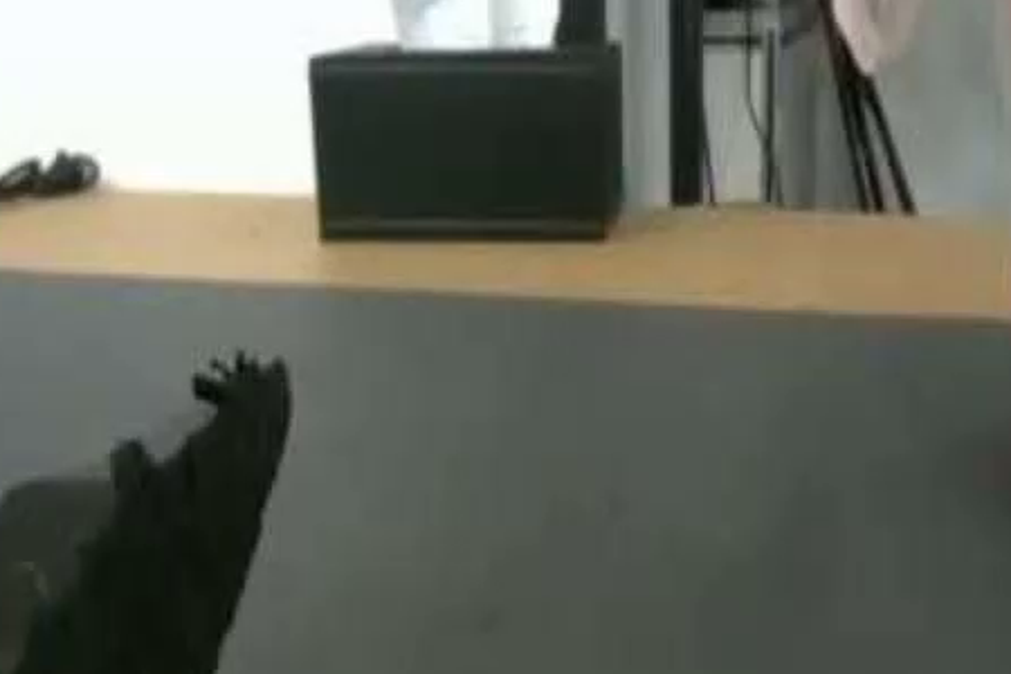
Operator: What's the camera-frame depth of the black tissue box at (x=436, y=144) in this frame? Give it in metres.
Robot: 0.737
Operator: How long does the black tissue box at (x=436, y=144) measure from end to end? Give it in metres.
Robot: 0.210
